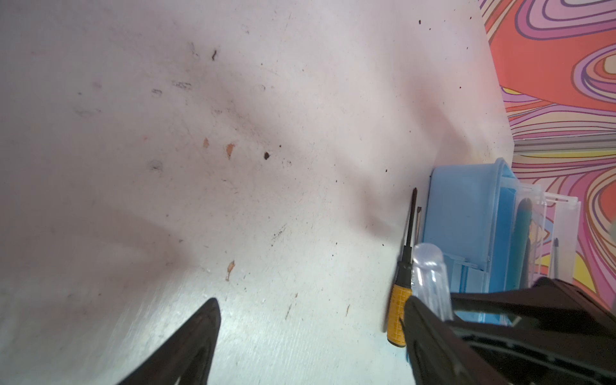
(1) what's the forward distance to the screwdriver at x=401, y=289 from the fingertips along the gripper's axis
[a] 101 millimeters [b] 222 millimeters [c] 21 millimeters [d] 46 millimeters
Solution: a
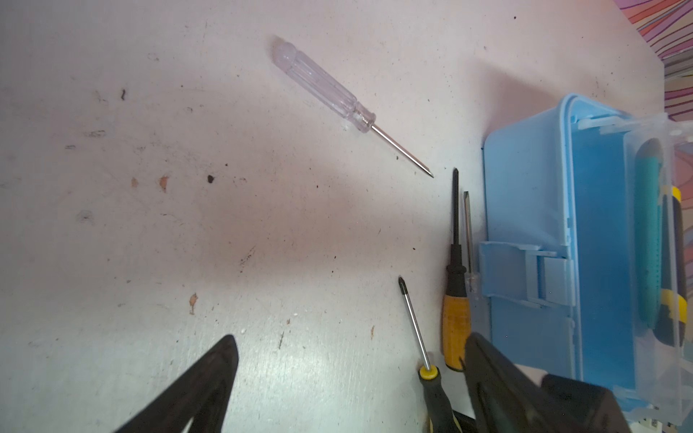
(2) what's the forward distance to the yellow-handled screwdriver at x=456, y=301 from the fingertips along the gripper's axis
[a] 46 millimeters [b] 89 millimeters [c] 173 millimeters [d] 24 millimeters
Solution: b
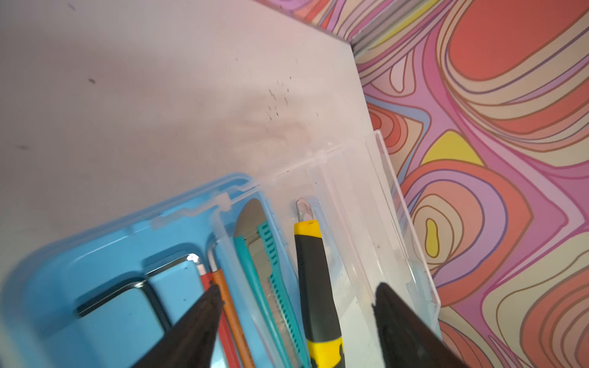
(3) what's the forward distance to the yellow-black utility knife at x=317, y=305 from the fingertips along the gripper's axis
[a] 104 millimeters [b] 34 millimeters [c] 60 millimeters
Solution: c
